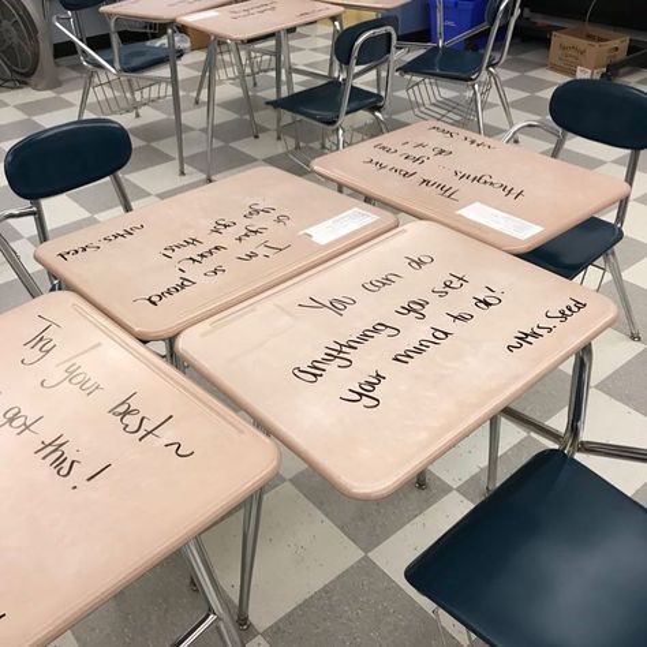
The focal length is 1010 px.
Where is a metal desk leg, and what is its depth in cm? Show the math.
Location: (175, 96)
Edges: (169, 25), (182, 174)
Apparent size = sqrt((182 - 169)**2 + (174 - 25)**2) = 150 px
Physical size ~ 57.4 cm
Depth = focal length * physical size / apparent size = 1010 * 57.4 / 150 = 386.5 cm
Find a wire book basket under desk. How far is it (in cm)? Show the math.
Location: (445, 100)
Edges: (407, 96), (486, 103)
Apparent size = sqrt((486 - 407)**2 + (103 - 96)**2) = 79 px
Physical size ~ 37.2 cm
Depth = focal length * physical size / apparent size = 1010 * 37.2 / 79 = 475.6 cm
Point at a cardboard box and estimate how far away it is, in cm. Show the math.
Location: (586, 51)
Edges: (549, 56), (628, 44)
Apparent size = sqrt((628 - 549)**2 + (56 - 44)**2) = 80 px
Physical size ~ 39.3 cm
Depth = focal length * physical size / apparent size = 1010 * 39.3 / 80 = 496.2 cm
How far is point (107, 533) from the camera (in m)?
1.802
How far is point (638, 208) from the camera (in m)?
3.670
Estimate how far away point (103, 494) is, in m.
1.845
